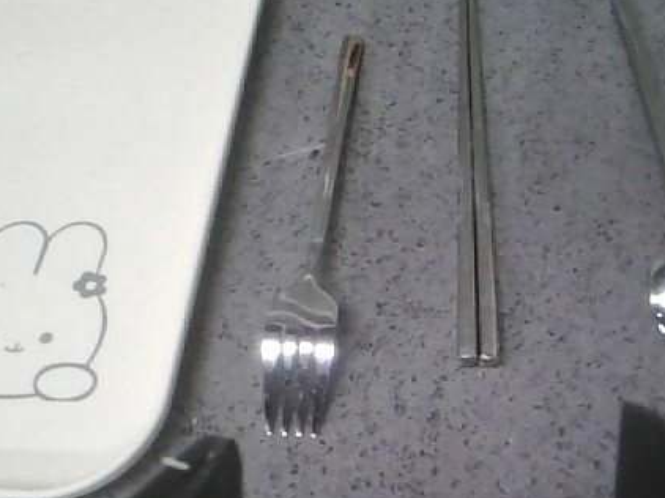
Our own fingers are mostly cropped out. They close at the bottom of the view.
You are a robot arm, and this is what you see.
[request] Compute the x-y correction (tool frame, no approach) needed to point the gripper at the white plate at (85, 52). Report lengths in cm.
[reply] Left 15.1 centimetres and up 4.2 centimetres
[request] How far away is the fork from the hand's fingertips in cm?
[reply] 15.7 centimetres
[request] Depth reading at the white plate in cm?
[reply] 34.2 centimetres
